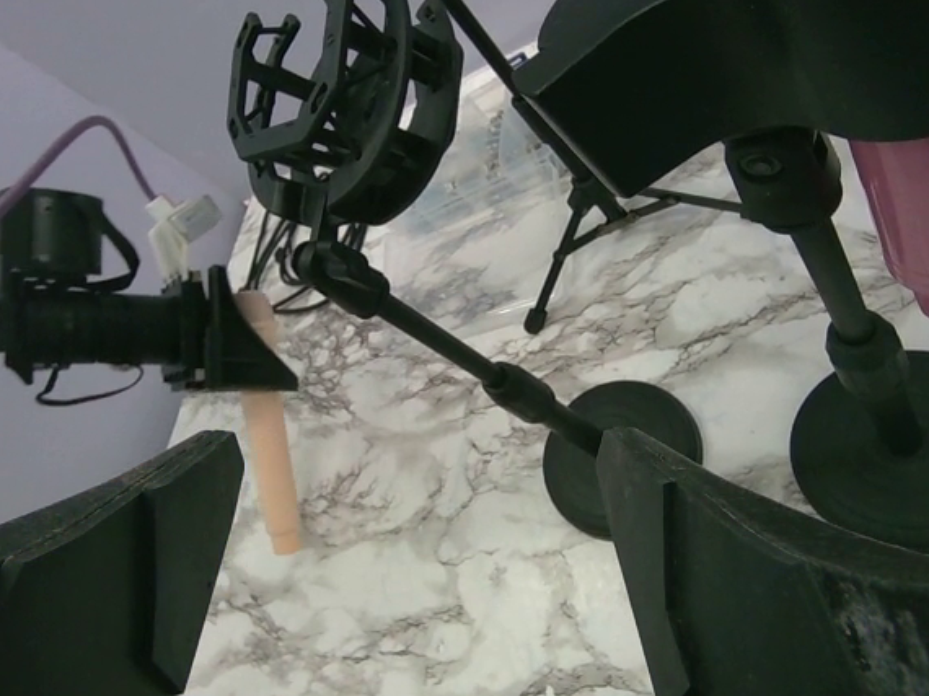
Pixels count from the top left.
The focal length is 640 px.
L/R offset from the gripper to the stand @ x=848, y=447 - 224 millimeters right
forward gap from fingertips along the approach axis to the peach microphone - 249 millimeters
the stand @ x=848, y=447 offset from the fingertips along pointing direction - 102 millimeters
